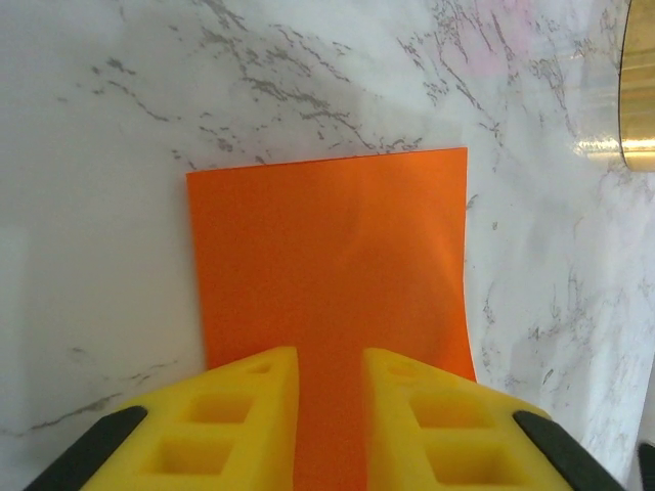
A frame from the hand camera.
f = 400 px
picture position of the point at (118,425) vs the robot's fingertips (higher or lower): lower
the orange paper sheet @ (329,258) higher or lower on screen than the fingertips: higher
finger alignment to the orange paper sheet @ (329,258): left 0.1 cm, up 2.2 cm
